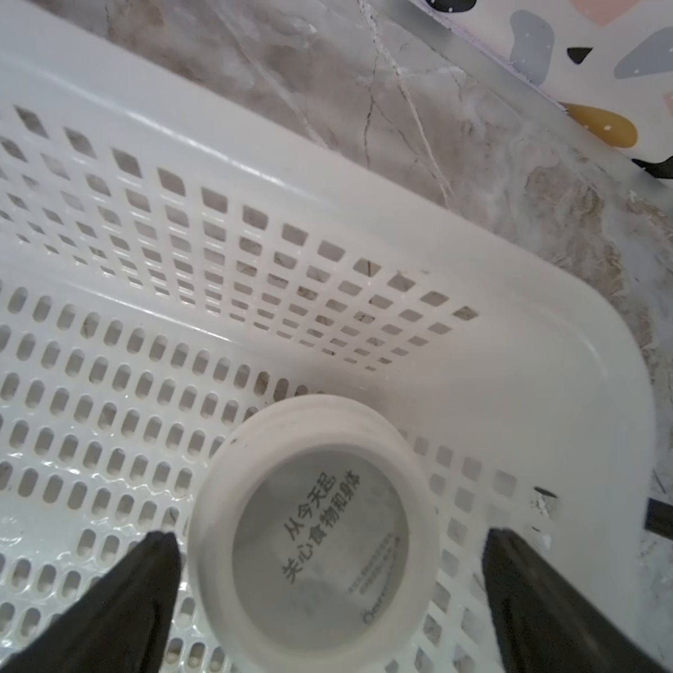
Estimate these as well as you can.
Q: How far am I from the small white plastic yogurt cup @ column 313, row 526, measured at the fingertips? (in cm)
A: 1.6 cm
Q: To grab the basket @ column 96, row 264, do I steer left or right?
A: left
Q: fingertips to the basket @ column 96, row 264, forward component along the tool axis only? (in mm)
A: 79 mm
